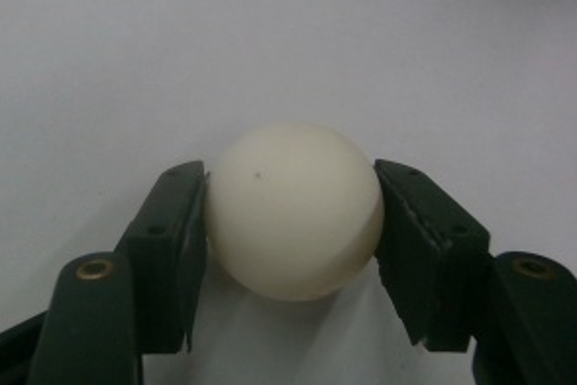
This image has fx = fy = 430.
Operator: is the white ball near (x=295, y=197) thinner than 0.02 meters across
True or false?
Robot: False
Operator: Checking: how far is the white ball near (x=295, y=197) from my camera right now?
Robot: 0.071 meters
